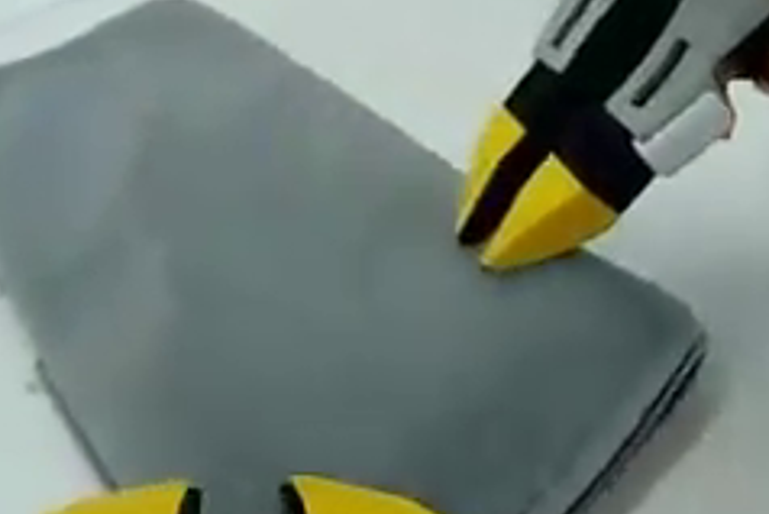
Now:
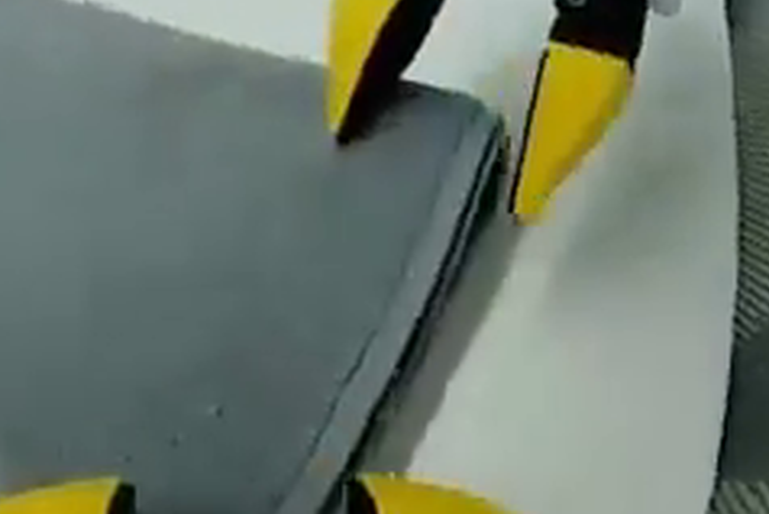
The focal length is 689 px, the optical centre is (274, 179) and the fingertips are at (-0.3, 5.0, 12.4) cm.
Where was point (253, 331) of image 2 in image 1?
[451, 439]
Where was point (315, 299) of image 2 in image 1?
[513, 425]
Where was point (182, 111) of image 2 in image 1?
[420, 227]
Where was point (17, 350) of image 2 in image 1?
[241, 414]
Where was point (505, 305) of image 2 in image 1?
[674, 480]
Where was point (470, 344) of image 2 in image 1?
[638, 504]
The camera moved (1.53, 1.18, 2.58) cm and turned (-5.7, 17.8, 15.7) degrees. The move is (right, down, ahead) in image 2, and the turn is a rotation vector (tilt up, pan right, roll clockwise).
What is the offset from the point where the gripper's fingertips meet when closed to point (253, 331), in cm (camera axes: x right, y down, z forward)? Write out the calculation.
In image 1: (451, 439)
Lens distortion: too large to triangulate
Depth: about 17.2 cm
Right of the camera = (x - centre x) * depth / focal length = (253 - 274) * 17.2 / 689 = -0.5 cm
Down from the camera = (y - centre y) * depth / focal length = (331 - 179) * 17.2 / 689 = 3.8 cm
From the fingertips = (right, down, depth) - fingertips = (-0.5, 3.8, 17.2) - (-0.3, 5.0, 12.4) = (-0.2, -1.2, 4.8) cm
Between the fingers? no
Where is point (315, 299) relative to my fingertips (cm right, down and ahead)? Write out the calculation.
In image 1: (513, 425)
Lens distortion: too large to triangulate
Depth: about 17.7 cm
Right of the camera = (x - centre x) * depth / focal length = (315 - 274) * 17.7 / 689 = 1.1 cm
Down from the camera = (y - centre y) * depth / focal length = (299 - 179) * 17.7 / 689 = 3.1 cm
From the fingertips = (right, down, depth) - fingertips = (1.1, 3.1, 17.7) - (-0.3, 5.0, 12.4) = (1.4, -1.9, 5.3) cm
Between the fingers? no
